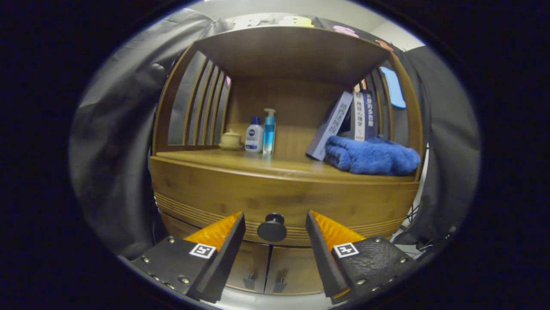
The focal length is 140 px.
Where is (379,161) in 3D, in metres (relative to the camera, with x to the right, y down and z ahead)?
(0.155, 0.002, 0.177)

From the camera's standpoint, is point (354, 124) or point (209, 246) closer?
point (209, 246)

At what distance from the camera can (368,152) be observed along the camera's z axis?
7.21 inches

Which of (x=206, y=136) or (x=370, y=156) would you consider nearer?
(x=370, y=156)

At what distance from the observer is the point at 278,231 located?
0.15m

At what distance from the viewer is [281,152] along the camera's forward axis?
551mm

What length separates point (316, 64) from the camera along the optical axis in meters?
0.36

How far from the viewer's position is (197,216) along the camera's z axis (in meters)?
0.20

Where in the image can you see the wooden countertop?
(206, 158)

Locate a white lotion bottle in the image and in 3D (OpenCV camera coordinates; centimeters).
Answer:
(254, 136), at (-8.1, -9.4, 46.0)

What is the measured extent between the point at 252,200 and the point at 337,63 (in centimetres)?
50.8

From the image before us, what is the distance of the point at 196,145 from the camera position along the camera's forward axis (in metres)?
0.37

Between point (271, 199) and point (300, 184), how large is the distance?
0.05 meters

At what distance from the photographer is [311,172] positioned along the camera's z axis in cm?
19.2

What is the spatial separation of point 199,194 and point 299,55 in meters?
0.50

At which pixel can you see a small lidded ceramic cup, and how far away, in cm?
(231, 139), 45.6 cm

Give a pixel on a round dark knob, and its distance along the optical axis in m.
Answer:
[272, 227], 0.147 m

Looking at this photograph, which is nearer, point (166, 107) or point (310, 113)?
point (166, 107)

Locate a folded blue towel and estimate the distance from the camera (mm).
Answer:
(371, 155), 181 mm

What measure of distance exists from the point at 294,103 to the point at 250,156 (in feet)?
1.09

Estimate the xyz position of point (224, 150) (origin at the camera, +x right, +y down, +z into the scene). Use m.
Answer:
(-0.183, -0.041, 0.447)

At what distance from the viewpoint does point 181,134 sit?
0.53 meters
